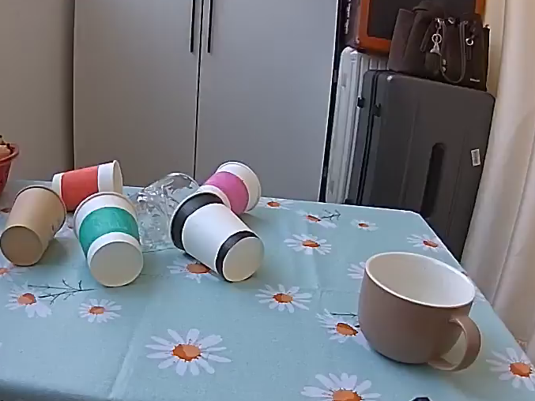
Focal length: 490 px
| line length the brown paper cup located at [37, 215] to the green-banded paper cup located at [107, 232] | 4.1 in |
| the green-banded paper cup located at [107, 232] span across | 2.4 in |
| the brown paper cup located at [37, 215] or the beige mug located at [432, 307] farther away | the brown paper cup |
